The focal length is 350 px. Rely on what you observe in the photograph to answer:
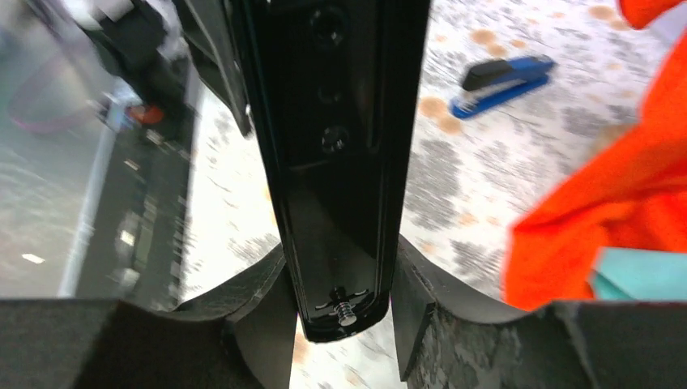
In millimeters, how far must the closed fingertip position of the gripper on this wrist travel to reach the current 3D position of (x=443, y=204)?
277

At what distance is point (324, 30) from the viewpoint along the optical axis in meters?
0.06

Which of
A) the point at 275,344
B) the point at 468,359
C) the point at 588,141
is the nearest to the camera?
the point at 468,359

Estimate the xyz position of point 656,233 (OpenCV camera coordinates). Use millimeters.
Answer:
(282, 32, 316)

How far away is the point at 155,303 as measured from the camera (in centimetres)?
36.8

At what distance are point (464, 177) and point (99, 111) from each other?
0.55 meters

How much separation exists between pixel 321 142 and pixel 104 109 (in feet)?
2.01

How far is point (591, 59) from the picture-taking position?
1.672ft

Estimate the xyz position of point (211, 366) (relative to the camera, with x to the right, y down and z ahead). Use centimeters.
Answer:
(-2.1, 2.6, 5.5)

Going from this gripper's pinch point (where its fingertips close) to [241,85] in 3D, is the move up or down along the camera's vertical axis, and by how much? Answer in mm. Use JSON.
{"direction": "up", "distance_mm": 73}

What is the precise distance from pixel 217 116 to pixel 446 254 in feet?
1.22

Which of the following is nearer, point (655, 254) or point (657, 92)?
point (657, 92)

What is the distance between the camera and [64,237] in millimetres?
420

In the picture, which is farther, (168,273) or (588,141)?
(588,141)

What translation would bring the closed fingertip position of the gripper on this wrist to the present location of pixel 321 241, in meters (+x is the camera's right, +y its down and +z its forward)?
(-0.006, -0.007, -0.057)

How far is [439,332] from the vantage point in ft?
0.21

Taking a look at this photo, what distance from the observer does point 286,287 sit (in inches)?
4.11

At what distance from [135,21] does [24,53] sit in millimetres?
406

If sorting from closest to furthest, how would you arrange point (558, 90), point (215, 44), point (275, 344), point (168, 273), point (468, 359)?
point (468, 359) → point (275, 344) → point (215, 44) → point (168, 273) → point (558, 90)

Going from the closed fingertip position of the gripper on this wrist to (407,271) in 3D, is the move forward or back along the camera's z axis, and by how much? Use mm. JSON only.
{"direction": "back", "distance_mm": 48}

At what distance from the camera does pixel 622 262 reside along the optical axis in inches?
12.41

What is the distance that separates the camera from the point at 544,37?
544 millimetres

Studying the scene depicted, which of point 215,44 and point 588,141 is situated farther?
point 588,141

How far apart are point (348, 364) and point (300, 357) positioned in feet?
0.15

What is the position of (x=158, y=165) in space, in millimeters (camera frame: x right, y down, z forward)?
(-254, -44, 469)

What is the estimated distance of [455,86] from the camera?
0.50 m

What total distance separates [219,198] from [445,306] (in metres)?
0.40
